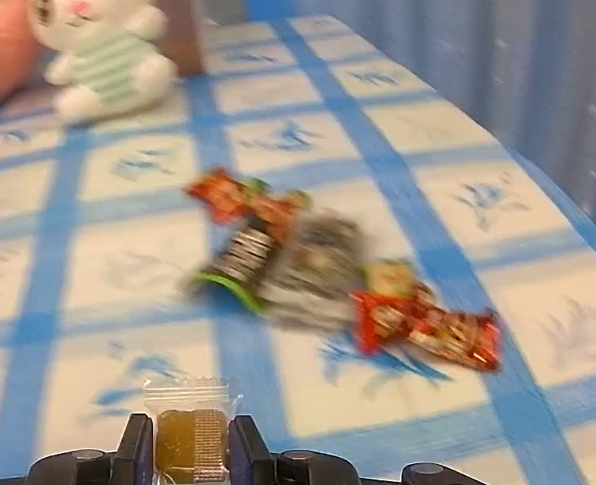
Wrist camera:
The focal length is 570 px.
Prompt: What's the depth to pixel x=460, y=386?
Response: 26.1 centimeters.

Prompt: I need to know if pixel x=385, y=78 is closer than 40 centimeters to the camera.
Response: No.

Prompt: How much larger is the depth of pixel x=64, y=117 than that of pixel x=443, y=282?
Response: 17.1 centimeters.

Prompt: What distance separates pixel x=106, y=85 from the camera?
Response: 49.1 centimeters.

